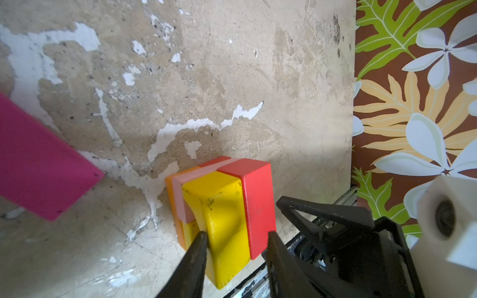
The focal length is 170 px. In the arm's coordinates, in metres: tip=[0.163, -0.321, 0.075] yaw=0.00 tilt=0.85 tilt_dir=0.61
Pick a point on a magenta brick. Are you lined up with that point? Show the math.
Magenta brick: pixel (38, 165)
Going straight down, the gripper lands at: (226, 237)
Gap right in the picture ≈ -0.077 m
Gap up in the picture ≈ 0.044 m
Picture right, in the arm's axes = (cos(yaw), sin(yaw)) = (cos(0.00), sin(0.00)) = (1.000, 0.000)
Picture up, in the arm's axes = (-sin(yaw), cos(yaw)) = (0.000, 1.000)
Move = gap right * picture right + gap up * picture up = -0.077 * (1.000, 0.000) + 0.044 * (0.000, 1.000) = (-0.077, 0.044) m
Target = tip + move = (0.163, -0.321) + (-0.077, 0.044) = (0.086, -0.277) m
Length of the move = sqrt((-0.077)^2 + 0.044^2) = 0.089 m
Lined up (within 0.02 m)? 0.089 >= 0.02, so no
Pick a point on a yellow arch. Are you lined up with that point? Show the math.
Yellow arch: pixel (221, 219)
Going straight down, the gripper lands at: (226, 237)
Gap right in the picture ≈ -0.003 m
Gap up in the picture ≈ 0.011 m
Picture right, in the arm's axes = (cos(yaw), sin(yaw)) = (cos(0.00), sin(0.00)) = (1.000, 0.000)
Picture up, in the arm's axes = (-sin(yaw), cos(yaw)) = (0.000, 1.000)
Move = gap right * picture right + gap up * picture up = -0.003 * (1.000, 0.000) + 0.011 * (0.000, 1.000) = (-0.003, 0.011) m
Target = tip + move = (0.163, -0.321) + (-0.003, 0.011) = (0.160, -0.310) m
Length of the move = sqrt((-0.003)^2 + 0.011^2) = 0.011 m
Lined up (within 0.02 m)? 0.011 < 0.02, so yes
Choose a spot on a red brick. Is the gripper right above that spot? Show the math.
Red brick: pixel (258, 201)
Going straight down, the gripper lands at: (226, 237)
Gap right in the picture ≈ 0.027 m
Gap up in the picture ≈ 0.015 m
Picture right, in the arm's axes = (cos(yaw), sin(yaw)) = (cos(0.00), sin(0.00)) = (1.000, 0.000)
Picture up, in the arm's axes = (-sin(yaw), cos(yaw)) = (0.000, 1.000)
Move = gap right * picture right + gap up * picture up = 0.027 * (1.000, 0.000) + 0.015 * (0.000, 1.000) = (0.027, 0.015) m
Target = tip + move = (0.163, -0.321) + (0.027, 0.015) = (0.190, -0.306) m
Length of the move = sqrt(0.027^2 + 0.015^2) = 0.031 m
Lined up (within 0.02 m)? 0.031 >= 0.02, so no
